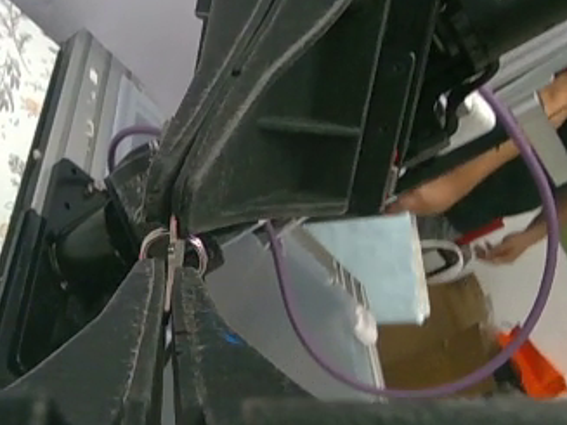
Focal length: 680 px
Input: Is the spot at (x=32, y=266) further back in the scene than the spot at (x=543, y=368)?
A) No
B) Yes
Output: A
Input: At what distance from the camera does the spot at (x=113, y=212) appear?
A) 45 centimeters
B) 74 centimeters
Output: A
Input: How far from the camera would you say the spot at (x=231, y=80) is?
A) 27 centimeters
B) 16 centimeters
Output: B
